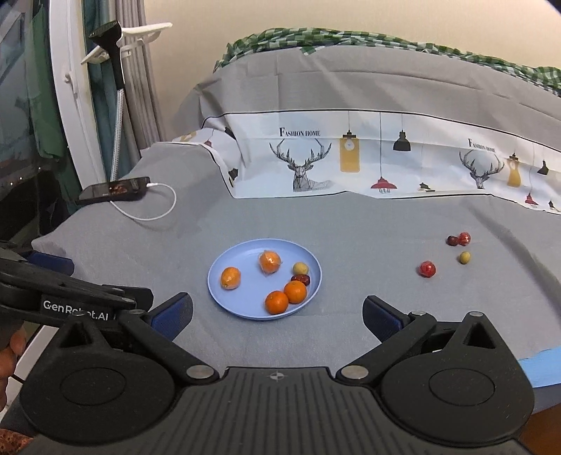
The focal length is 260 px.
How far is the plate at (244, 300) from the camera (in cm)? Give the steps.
True size ≈ 19.5 cm
Edges: (207, 279), (321, 279)
Apparent size = 321 - 207 = 114 px
Distance from the camera = focal length * true size / apparent size = 260 * 19.5 / 114 = 44.5 cm
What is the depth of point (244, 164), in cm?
77.6
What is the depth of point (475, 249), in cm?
46.7
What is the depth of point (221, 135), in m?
0.737
